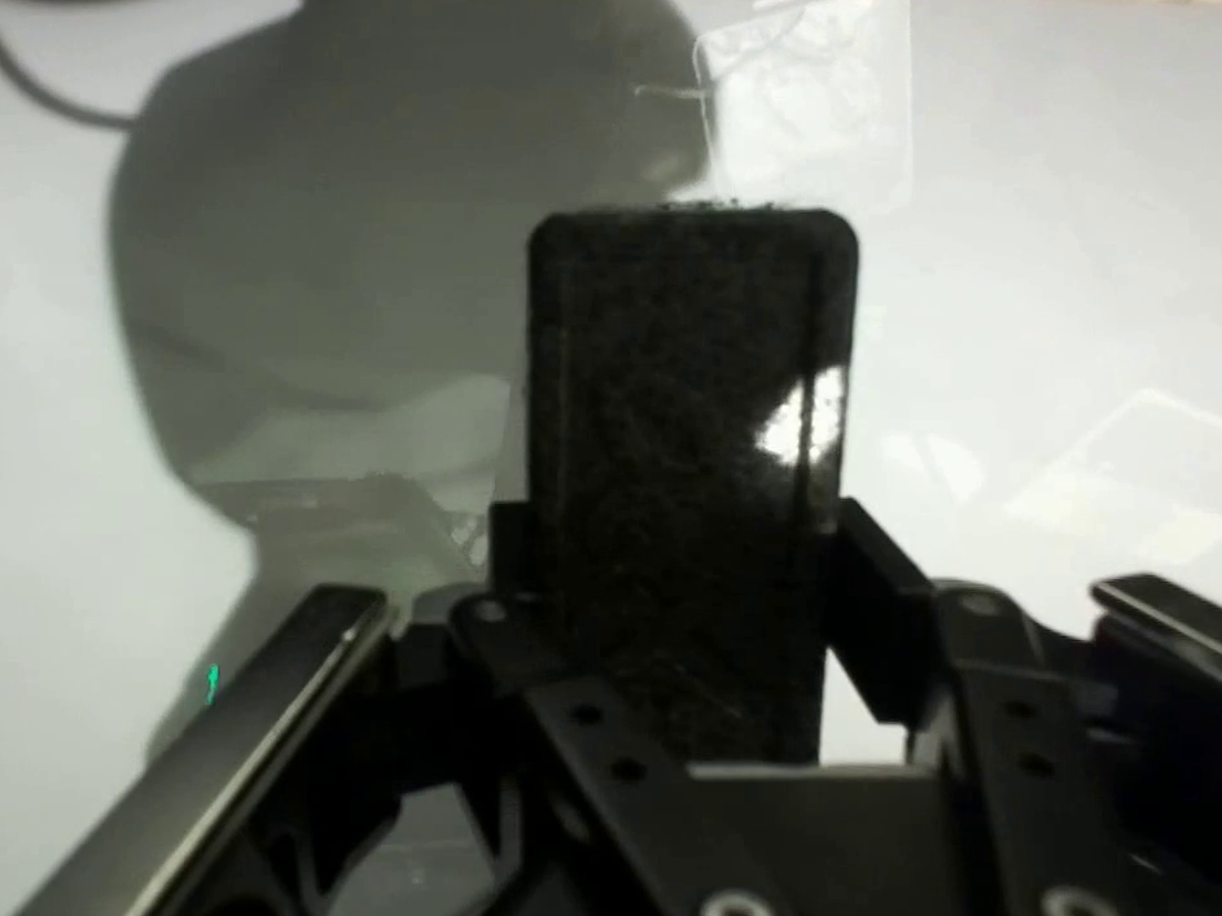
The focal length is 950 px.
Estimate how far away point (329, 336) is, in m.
0.342
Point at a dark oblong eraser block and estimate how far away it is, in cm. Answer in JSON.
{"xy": [691, 301], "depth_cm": 15.2}
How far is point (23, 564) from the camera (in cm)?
30.9
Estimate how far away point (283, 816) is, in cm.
9.3
